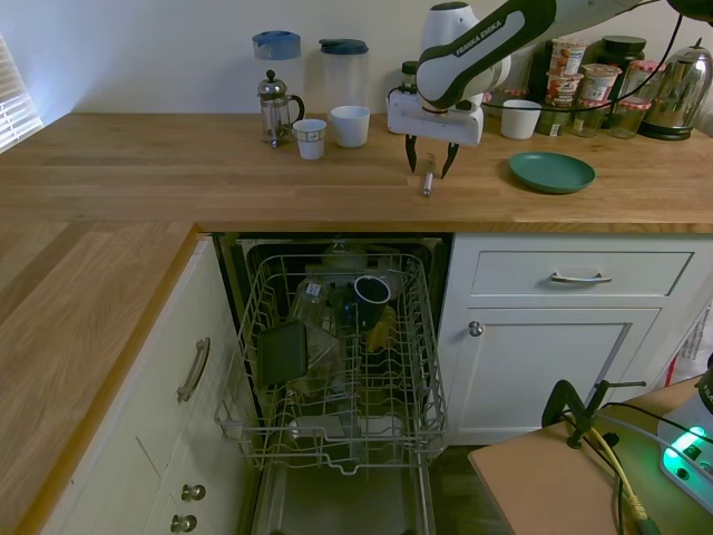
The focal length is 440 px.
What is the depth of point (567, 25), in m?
0.580
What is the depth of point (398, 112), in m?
0.930
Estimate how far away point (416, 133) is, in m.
0.947
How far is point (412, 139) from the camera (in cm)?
96.8
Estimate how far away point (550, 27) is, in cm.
58.2
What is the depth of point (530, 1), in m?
0.572
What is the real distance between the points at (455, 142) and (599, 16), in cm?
37.9
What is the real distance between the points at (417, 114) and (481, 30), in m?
0.294
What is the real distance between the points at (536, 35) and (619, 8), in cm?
9.8
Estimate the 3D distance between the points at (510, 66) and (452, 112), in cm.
14.0
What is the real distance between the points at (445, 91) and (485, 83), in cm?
8.5
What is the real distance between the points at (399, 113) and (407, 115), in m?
0.017
